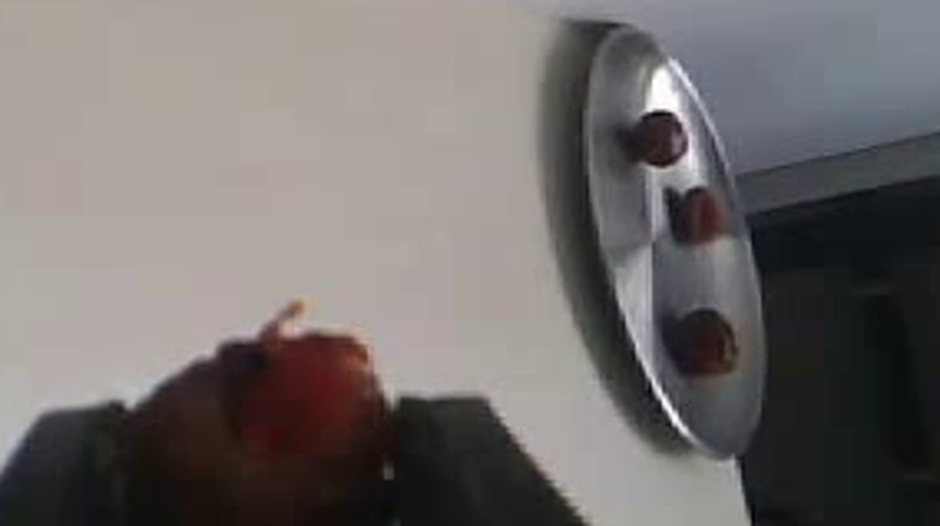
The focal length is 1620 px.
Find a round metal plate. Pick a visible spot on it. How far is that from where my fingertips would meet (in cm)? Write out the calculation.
Where the fingertips would meet: at (259, 522), depth: about 12.0 cm
Round metal plate: at (663, 276), depth: about 77.0 cm
Ahead = object depth - fingertip depth = 77.0 - 12.0 = 65.0 cm
Right of the fingertips: about 20.0 cm
Down from the fingertips: about 5.7 cm
Straight-line distance = sqrt(ahead^2 + right^2 + down^2) = sqrt(65.0^2 + 20.0^2 + 5.7^2) = 68.2 cm
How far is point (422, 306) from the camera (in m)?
0.563
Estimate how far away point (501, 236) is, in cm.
63.2
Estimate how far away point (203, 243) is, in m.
0.461
